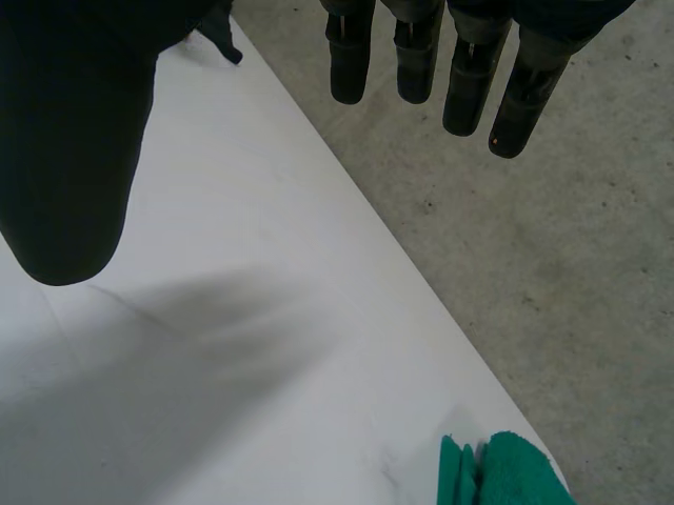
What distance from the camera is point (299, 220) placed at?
44.1 cm

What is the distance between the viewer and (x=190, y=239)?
0.957 ft

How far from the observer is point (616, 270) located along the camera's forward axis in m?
0.551

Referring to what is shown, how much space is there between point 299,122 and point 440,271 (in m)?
0.331

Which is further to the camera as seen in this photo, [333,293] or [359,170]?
[359,170]

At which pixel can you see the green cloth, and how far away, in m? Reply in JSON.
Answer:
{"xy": [495, 475], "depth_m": 0.333}

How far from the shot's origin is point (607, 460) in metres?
0.575

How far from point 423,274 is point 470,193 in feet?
0.476

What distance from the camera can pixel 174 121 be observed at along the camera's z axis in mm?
372

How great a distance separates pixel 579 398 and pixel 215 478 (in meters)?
0.569

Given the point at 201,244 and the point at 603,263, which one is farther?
the point at 603,263

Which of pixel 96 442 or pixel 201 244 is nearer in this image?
pixel 96 442

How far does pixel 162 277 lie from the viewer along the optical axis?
251 mm

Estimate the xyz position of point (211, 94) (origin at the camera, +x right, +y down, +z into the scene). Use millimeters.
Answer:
(-139, -177, 472)

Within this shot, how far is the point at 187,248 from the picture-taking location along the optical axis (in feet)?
0.930

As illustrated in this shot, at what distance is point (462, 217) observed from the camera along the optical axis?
2.078 feet

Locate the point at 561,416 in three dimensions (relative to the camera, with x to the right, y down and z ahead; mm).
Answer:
(331, 242, 596)

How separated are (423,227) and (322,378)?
40.8cm
